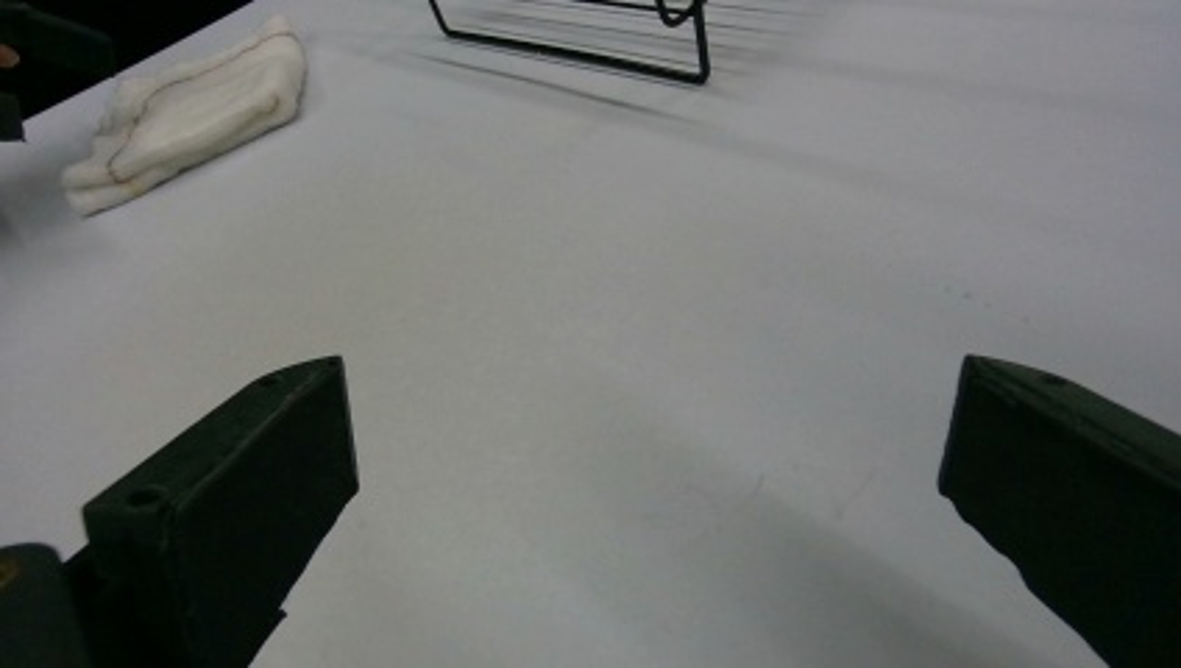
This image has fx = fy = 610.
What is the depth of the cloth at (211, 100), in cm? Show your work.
Physical size ≈ 15.7 cm
Edge pixels: (61, 173), (304, 55)
Apparent size = sqrt((304 - 61)^2 + (173 - 55)^2) = 270 px
Depth = focal length * physical size / apparent size = 610 * 15.7 / 270 = 35.5 cm
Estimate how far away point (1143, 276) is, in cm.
15.6
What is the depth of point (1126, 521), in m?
0.06
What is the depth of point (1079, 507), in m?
0.07
